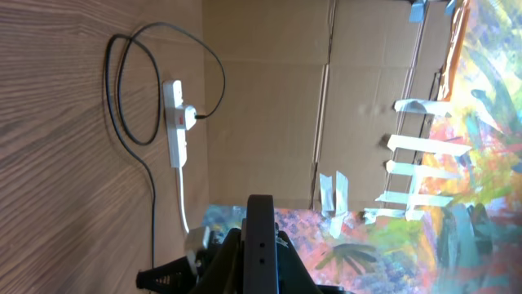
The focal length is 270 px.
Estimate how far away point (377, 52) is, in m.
0.921
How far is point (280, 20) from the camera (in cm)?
89.1
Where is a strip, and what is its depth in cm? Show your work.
Pixel: (426, 145)
Endpoints: (388, 142), (470, 148)
Size in pixels = √((470 − 388)² + (148 − 142)²) = 82 px
Real size ≈ 33.6 cm
Depth = focal length × real size ÷ size in pixels = 270 × 33.6 ÷ 82 = 110.6 cm
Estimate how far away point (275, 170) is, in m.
1.084
